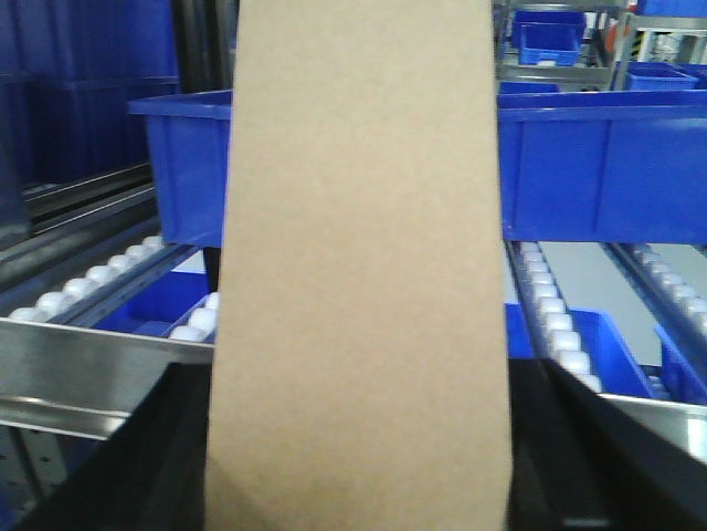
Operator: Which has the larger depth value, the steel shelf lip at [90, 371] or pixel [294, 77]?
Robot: The steel shelf lip at [90, 371]
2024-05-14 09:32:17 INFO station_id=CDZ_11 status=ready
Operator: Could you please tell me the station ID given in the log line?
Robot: CDZ_11
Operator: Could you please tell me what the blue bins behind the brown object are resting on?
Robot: The blue bins are resting on metal rails with white rollers.
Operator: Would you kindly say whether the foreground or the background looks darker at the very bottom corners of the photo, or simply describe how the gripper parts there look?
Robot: Dark and blurry
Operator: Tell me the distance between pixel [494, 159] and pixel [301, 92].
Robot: 3.6 centimetres
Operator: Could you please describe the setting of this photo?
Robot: It looks like a storage or picking area with roller racks and plastic bins.
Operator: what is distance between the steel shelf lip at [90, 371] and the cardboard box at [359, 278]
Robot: 42.0 centimetres
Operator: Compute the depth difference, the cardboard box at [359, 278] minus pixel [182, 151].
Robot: -56.2 centimetres
